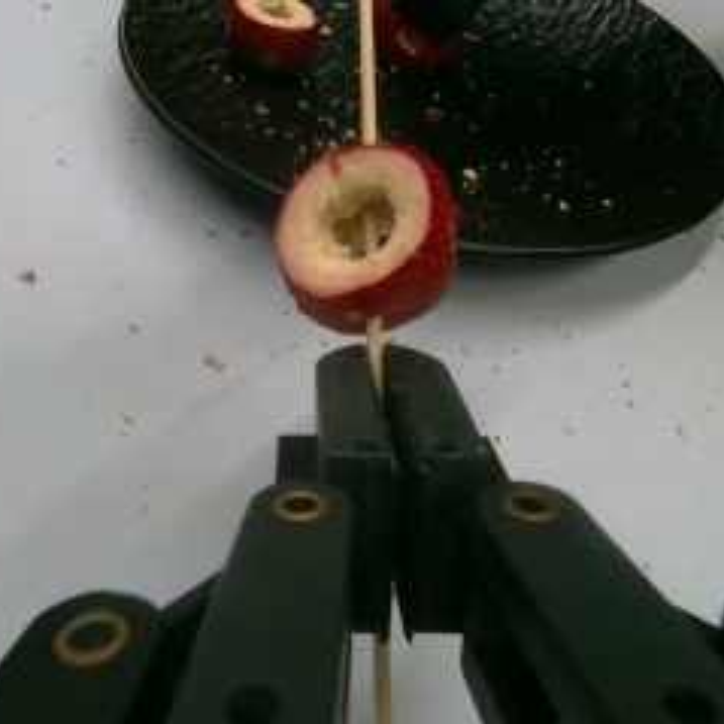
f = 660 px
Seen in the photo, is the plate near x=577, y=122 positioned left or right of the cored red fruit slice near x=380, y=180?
right
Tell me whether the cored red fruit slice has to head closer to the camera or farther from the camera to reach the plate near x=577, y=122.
farther
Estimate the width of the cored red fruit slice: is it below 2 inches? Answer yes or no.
yes
